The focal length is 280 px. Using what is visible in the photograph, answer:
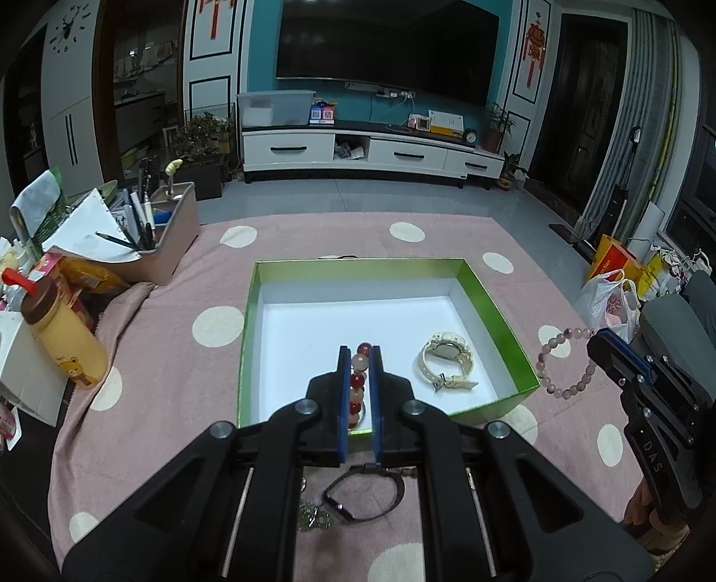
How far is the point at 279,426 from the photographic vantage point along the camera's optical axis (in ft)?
0.227

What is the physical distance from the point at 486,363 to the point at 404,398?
0.897ft

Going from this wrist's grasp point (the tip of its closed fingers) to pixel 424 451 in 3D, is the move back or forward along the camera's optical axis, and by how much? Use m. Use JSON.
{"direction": "back", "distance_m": 0.070}

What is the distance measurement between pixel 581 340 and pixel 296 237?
547 mm

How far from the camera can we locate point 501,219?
1.748m

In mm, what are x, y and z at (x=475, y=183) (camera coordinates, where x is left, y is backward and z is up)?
(-1048, -2186, 895)

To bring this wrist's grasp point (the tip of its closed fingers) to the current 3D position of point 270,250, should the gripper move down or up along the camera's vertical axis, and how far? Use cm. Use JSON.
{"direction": "up", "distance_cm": 9.0}

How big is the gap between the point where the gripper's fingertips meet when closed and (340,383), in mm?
38

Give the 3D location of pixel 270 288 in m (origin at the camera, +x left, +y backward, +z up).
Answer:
(0.109, -0.334, -0.006)

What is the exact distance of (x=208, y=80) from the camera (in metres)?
1.315

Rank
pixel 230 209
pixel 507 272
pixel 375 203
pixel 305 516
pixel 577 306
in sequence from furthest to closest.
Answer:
pixel 375 203 → pixel 230 209 → pixel 577 306 → pixel 507 272 → pixel 305 516

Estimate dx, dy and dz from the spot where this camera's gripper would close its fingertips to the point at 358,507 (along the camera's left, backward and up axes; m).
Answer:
(0.000, -0.055, -0.165)

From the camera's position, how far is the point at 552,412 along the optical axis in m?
0.263

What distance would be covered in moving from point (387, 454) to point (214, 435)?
0.162 ft

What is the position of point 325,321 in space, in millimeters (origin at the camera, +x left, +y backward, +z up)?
(42, -344, -47)

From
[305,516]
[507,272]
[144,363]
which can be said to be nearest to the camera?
[305,516]

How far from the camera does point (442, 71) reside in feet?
5.153

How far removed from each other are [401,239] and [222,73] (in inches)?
74.28

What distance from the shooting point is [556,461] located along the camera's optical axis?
0.209 meters

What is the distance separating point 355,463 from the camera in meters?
0.219

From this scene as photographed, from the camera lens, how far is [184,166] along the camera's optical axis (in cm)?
136.0

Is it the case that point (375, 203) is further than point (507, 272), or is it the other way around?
point (375, 203)

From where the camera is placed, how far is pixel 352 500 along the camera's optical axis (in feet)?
0.624

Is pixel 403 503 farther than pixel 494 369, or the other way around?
pixel 494 369

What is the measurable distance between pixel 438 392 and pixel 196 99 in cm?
219.3

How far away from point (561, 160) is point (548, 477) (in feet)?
11.023

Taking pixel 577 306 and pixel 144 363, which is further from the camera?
pixel 577 306
